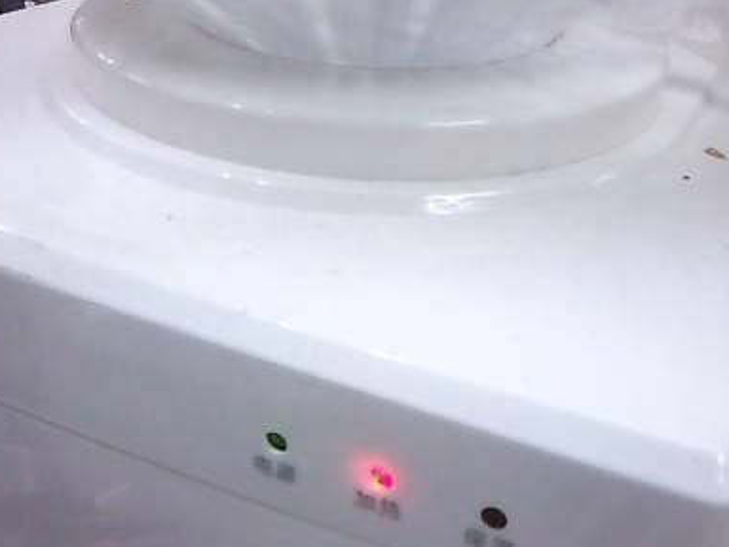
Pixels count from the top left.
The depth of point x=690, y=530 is 14.5 centimeters.
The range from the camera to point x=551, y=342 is 17.2 centimeters.
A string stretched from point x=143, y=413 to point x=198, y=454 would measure 1.6 centimeters.
